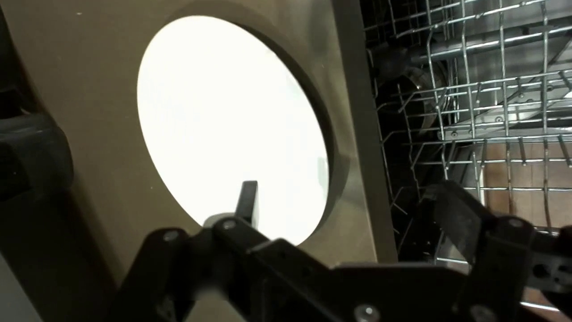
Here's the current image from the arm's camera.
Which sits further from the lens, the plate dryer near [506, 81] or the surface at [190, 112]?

The plate dryer near [506, 81].

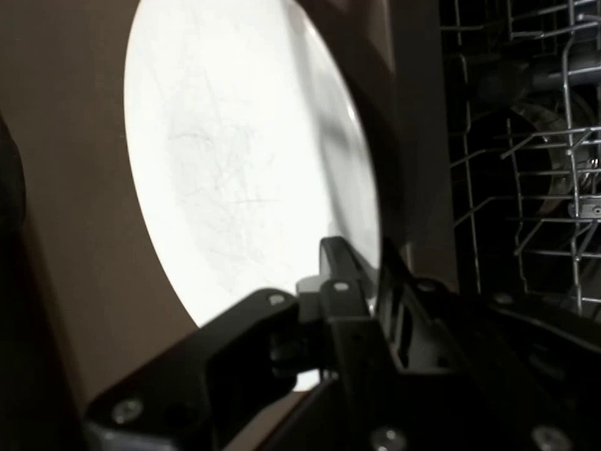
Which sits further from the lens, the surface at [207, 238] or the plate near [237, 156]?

The surface at [207, 238].

